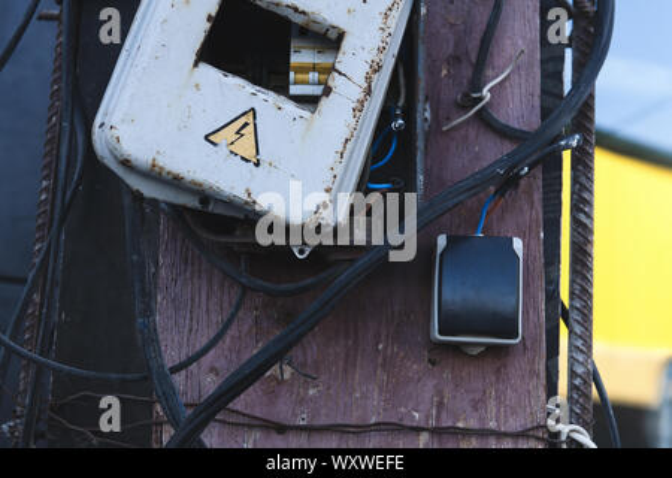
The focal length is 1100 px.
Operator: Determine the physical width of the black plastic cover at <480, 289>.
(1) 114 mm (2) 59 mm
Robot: 2
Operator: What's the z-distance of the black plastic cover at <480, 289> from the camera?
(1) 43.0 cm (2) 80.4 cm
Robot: 2
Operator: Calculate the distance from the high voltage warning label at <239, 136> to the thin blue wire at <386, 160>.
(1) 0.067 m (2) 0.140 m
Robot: 2
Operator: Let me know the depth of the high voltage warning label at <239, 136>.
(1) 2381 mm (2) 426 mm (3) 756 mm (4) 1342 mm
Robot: 3
